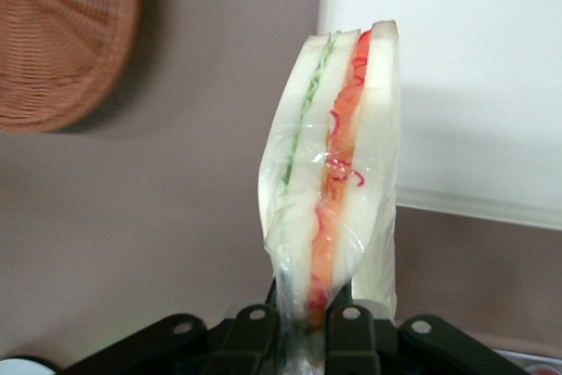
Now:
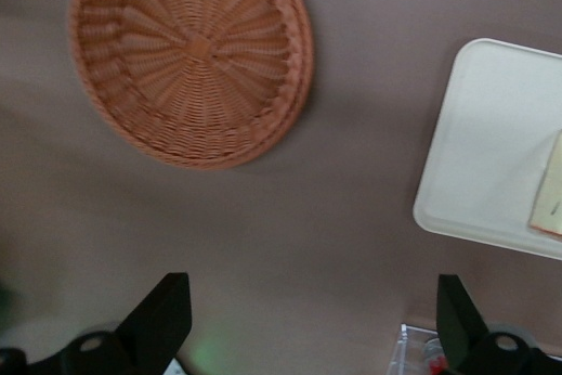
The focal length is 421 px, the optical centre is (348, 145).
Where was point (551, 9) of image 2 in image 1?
out of view
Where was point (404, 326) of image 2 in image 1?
hidden
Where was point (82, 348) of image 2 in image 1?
on the gripper
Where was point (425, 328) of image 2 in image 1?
hidden
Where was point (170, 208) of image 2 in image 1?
[27, 191]
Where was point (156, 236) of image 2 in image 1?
[17, 228]
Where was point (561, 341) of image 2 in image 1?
[529, 334]
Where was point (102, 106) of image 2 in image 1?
out of view
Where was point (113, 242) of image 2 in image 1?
out of view
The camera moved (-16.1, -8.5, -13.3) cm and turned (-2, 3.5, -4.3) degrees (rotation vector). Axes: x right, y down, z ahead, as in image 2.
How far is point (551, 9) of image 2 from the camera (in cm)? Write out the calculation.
Match in image 1: out of view, so can't triangulate
Estimated depth ~ 49.6 cm
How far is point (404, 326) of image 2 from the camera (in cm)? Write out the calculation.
Match in image 1: hidden, so can't triangulate
Estimated depth ~ 64.4 cm
